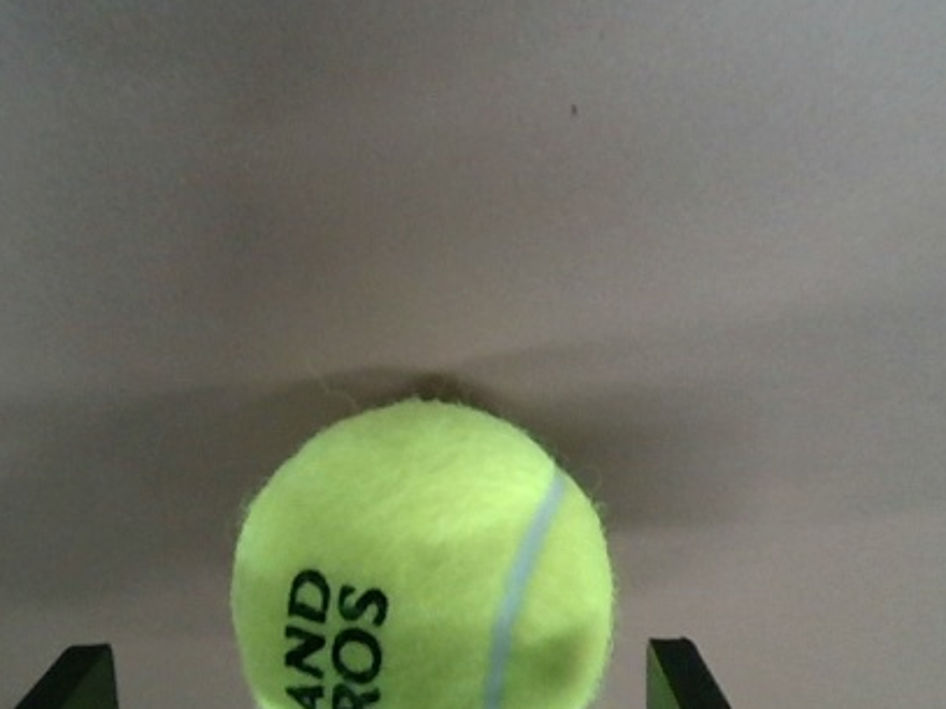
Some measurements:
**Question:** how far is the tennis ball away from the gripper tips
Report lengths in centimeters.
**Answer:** 3.5 centimetres

